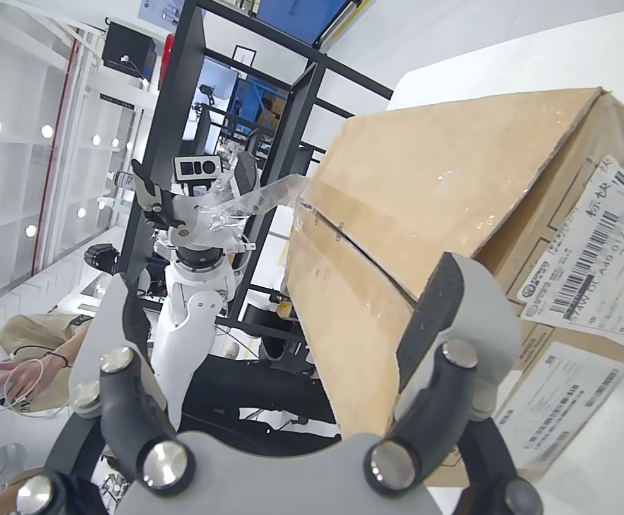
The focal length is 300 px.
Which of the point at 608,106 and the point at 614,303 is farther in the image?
the point at 614,303

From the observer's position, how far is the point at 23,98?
3.57m

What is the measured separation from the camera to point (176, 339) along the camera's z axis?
0.46 metres

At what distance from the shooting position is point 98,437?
0.237 feet

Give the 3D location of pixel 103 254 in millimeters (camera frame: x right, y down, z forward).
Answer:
(-1077, 1, 1494)

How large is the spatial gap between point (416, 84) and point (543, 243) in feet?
1.74

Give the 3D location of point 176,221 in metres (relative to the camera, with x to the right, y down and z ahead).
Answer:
(-0.154, -0.036, 0.333)

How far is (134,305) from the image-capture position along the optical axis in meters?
0.10

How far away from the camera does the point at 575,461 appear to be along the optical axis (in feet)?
0.74

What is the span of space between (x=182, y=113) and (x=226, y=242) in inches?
26.56

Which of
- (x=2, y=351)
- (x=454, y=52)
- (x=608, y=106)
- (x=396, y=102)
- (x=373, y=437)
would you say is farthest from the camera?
(x=454, y=52)

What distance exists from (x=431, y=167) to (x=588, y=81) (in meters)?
0.23

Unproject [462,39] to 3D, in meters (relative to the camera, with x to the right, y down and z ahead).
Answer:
(0.713, -1.024, 1.393)

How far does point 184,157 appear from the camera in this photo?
39.3 cm

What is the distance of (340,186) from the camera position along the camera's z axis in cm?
32.5

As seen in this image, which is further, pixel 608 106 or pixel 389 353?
pixel 389 353

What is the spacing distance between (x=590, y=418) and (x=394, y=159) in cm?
23.8

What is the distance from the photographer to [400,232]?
0.660ft

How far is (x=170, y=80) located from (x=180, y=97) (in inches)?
4.75

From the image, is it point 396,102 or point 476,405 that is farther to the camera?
point 396,102

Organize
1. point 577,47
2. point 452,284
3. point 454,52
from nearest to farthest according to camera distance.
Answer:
point 452,284 → point 577,47 → point 454,52

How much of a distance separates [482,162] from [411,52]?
6.722ft

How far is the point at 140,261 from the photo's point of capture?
88.1cm
